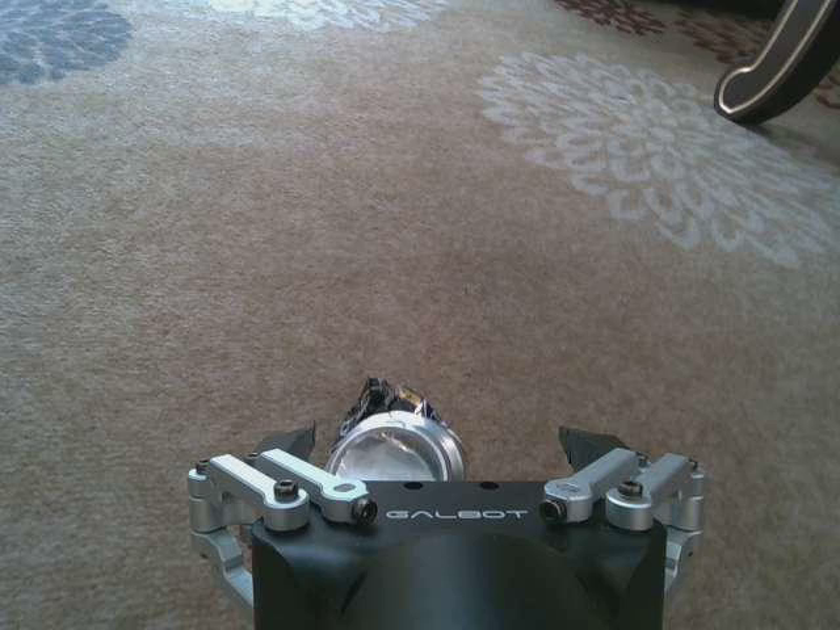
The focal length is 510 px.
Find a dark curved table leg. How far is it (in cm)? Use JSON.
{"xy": [801, 51], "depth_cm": 57.3}
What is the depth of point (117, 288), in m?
0.295
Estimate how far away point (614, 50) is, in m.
0.778
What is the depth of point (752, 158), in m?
0.592
